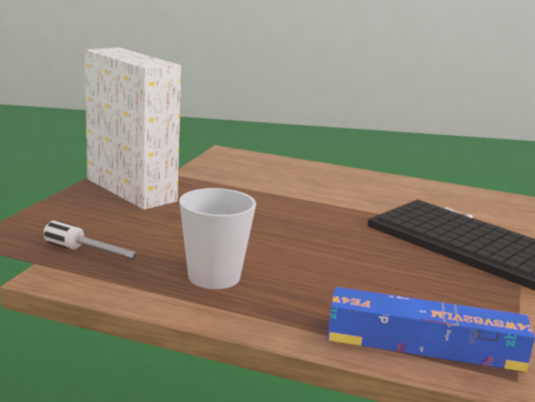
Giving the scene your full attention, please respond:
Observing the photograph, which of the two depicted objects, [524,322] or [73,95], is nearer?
[524,322]

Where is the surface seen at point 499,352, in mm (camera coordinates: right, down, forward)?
(225, 146, 678)

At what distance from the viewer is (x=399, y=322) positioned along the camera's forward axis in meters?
0.687

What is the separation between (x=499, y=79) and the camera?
4211mm

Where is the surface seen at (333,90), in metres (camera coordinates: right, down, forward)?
(0.402, -0.665, 4.234)

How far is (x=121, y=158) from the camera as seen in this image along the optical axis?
1016 mm

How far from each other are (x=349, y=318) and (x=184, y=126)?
11.371 ft

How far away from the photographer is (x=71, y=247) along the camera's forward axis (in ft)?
2.801

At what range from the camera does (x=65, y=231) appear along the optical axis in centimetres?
85.3

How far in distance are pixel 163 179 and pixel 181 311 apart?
310 millimetres

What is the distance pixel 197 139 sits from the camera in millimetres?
3847

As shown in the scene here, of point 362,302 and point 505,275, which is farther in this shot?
point 505,275

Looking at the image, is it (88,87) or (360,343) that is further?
(88,87)

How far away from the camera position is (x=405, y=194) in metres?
1.144

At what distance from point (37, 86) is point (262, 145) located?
1.470m

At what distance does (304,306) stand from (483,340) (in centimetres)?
19.4

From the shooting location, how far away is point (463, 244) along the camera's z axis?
3.028ft

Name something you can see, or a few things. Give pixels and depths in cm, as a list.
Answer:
- cup (216, 234): 76.0 cm
- box (431, 328): 68.3 cm
